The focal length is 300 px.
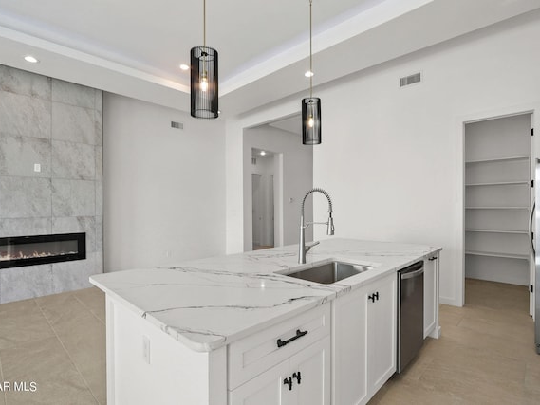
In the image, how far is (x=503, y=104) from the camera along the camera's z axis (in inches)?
130

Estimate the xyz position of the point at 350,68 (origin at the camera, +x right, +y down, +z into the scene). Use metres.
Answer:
(1.07, -1.76, 3.89)

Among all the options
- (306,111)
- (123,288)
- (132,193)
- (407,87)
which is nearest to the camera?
(123,288)

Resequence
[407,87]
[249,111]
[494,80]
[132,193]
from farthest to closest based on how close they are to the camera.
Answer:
[249,111], [132,193], [407,87], [494,80]

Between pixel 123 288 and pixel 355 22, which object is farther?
pixel 355 22

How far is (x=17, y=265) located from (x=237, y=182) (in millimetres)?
3924

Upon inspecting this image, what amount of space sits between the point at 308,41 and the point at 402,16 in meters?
1.20

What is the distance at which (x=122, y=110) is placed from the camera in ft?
17.1

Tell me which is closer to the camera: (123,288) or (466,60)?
(123,288)

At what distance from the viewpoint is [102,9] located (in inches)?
123

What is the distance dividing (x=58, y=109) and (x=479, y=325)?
597 centimetres

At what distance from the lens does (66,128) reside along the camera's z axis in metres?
4.40

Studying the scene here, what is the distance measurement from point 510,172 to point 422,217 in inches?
76.1

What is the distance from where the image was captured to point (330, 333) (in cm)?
141

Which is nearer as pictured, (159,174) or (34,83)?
(34,83)

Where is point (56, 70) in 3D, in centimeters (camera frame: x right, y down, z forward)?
(-281, -174, 395)

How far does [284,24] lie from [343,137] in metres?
1.98

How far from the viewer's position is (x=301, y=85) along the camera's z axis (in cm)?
444

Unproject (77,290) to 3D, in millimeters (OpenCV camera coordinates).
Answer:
(-2831, 1298, 4406)

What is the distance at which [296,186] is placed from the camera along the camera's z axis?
8021 millimetres

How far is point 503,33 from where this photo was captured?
3279 mm

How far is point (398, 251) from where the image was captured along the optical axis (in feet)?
8.12

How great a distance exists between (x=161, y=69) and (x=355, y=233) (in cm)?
388
